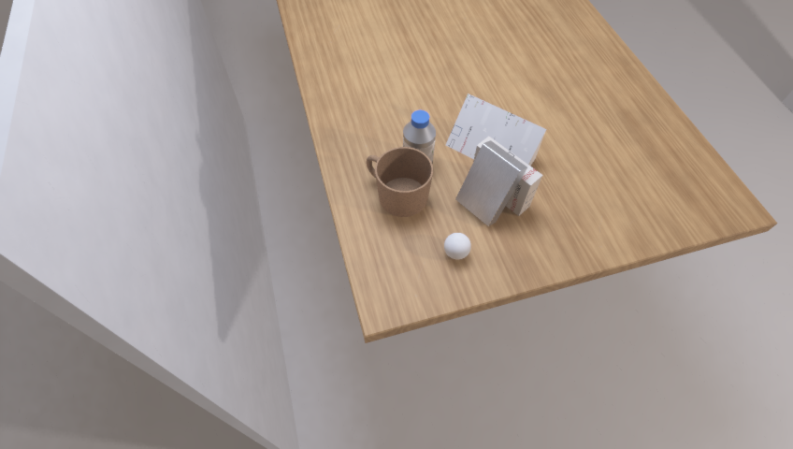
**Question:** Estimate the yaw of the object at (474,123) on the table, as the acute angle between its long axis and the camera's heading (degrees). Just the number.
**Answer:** 56

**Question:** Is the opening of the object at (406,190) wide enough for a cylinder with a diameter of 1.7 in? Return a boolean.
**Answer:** true

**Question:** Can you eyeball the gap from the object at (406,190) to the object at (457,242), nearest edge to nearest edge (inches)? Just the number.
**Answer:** 3.0

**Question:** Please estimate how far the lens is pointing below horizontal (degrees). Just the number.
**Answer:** 58

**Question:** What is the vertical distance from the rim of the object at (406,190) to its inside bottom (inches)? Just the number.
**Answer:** 2.9

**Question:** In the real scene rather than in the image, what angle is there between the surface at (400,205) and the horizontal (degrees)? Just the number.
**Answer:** 87

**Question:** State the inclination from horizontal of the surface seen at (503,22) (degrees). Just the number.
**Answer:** 0

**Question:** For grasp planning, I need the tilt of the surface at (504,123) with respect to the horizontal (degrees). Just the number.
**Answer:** 50

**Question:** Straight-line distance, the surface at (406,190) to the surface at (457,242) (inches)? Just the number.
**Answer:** 6.2

